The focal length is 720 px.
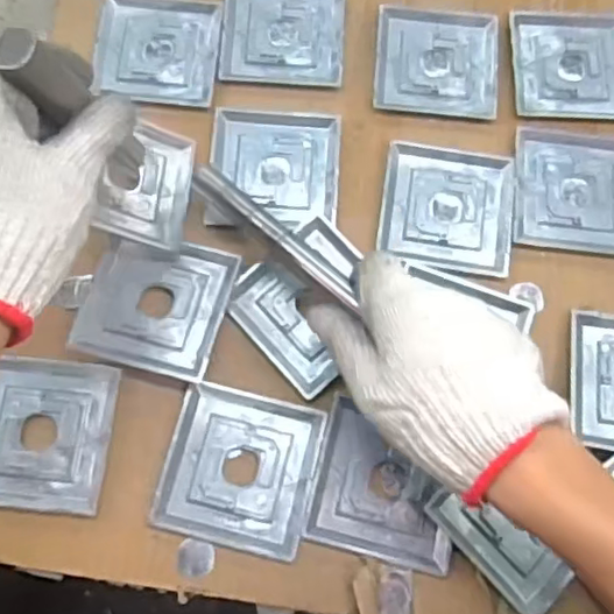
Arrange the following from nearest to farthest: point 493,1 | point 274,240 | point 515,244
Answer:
point 274,240
point 515,244
point 493,1

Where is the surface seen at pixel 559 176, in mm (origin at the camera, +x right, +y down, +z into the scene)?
(178, -92, 501)

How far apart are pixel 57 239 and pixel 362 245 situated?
213 millimetres

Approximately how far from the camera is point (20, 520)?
44.2cm

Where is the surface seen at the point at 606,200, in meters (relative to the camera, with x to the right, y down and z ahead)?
(0.209, -0.074, 0.497)

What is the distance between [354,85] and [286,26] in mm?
72

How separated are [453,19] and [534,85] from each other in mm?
80

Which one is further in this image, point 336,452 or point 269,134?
point 269,134

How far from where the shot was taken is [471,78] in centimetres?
52.2

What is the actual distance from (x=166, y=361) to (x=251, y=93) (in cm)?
20.4

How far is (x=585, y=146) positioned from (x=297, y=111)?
8.20 inches

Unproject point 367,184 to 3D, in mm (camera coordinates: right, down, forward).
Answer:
(42, -86, 498)

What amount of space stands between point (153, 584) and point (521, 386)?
24.8 cm

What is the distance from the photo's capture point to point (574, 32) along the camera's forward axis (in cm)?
53.5

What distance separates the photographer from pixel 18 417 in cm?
45.5

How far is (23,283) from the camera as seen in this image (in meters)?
0.326

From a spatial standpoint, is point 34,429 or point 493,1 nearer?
point 34,429

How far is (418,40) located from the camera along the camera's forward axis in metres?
0.530

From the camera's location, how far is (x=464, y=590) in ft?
1.438

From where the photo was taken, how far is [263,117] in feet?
1.675

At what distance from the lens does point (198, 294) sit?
0.470 metres

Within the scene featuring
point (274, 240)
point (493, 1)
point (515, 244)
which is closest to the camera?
point (274, 240)

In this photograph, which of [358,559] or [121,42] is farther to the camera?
[121,42]
